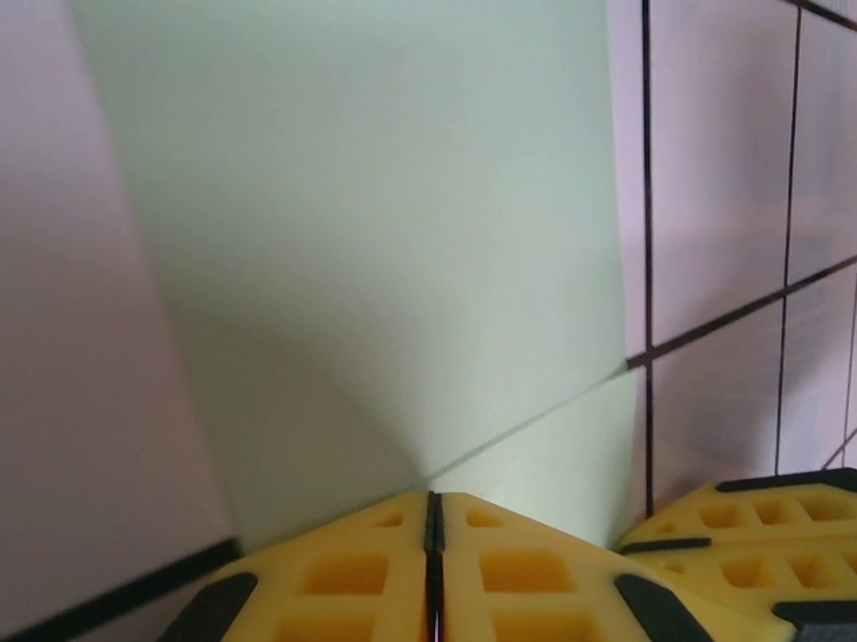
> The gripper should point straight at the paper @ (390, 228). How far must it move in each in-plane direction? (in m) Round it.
Shift 0.01 metres left and 0.05 metres up.
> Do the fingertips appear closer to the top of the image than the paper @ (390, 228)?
No.
